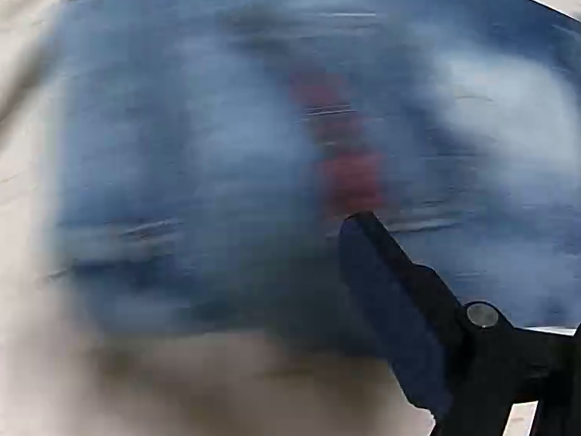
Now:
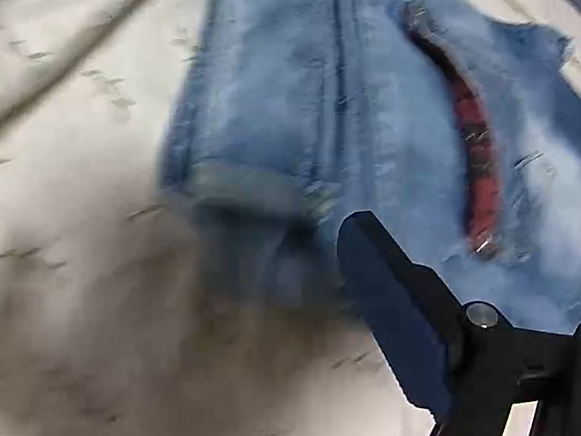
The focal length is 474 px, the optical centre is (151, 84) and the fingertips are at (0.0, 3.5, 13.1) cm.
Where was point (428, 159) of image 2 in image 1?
[275, 160]
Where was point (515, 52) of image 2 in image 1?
out of view
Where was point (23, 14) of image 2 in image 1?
out of view
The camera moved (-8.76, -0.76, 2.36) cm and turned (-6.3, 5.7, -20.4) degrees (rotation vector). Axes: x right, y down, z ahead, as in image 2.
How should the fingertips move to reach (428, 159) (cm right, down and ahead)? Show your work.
Same point in image 1: (275, 160)
Lens distortion: too large to triangulate
Estimated depth ≈ 16.0 cm
Right of the camera ≈ 10.7 cm
Down from the camera ≈ 2.9 cm
Offset = (right, down, depth) − fingertips = (10.7, 2.9, 16.0) − (0.0, 3.5, 13.1) = (10.7, -0.6, 2.9) cm
Would closing now pinch that exact spot? no
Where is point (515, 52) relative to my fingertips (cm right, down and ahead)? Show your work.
Same point in image 1: out of view, so can't triangulate
Estimated depth ≈ 24.0 cm
Right of the camera ≈ 23.5 cm
Down from the camera ≈ -2.1 cm
Offset = (right, down, depth) − fingertips = (23.5, -2.1, 24.0) − (0.0, 3.5, 13.1) = (23.5, -5.6, 10.9) cm
Would closing now pinch that exact spot? no
